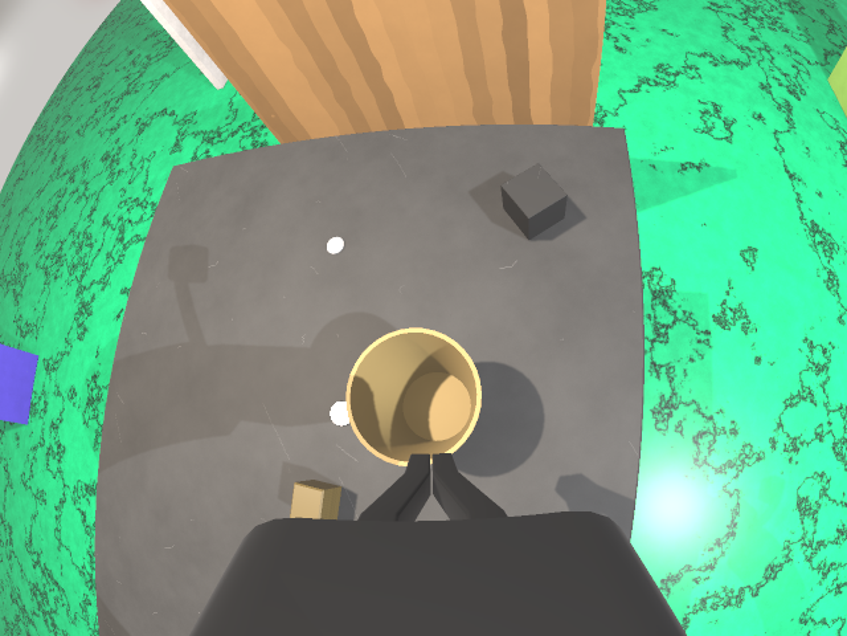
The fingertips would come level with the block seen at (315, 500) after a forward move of 105 mm.
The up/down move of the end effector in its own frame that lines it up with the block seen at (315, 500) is 97 mm down.
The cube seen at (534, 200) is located 235 mm from the end effector's fingertips.
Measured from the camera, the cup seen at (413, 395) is 345 mm away.
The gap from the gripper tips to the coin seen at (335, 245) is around 278 mm.
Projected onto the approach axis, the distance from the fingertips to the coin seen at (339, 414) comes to 167 mm.
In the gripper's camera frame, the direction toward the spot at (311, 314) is up.
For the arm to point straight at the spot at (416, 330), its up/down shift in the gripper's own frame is 42 mm up.
